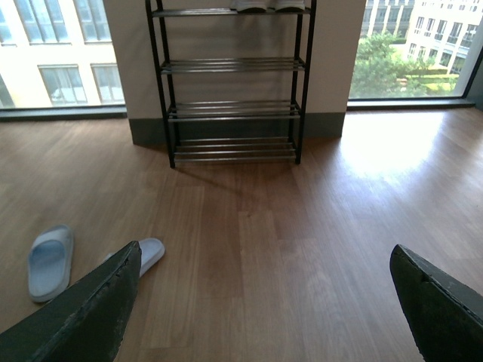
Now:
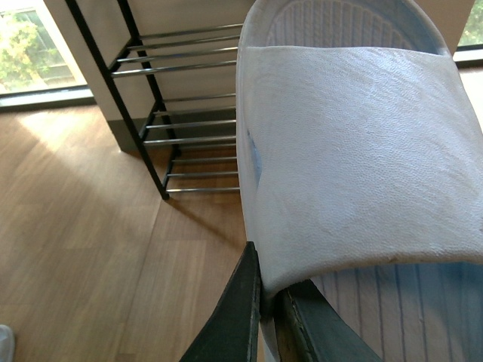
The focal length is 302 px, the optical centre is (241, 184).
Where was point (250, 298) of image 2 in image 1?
on the gripper
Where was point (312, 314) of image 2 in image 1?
on the gripper
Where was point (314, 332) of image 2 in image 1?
on the gripper
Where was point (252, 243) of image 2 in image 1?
on the gripper
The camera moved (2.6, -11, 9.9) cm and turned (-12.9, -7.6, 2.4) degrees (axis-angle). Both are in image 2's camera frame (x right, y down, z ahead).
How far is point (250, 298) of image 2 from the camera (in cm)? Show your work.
In image 1: it moves with the camera, so can't triangulate
Estimated depth: about 6.8 cm
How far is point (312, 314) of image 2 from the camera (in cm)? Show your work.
In image 1: it moves with the camera, so can't triangulate
Estimated depth: about 6.4 cm
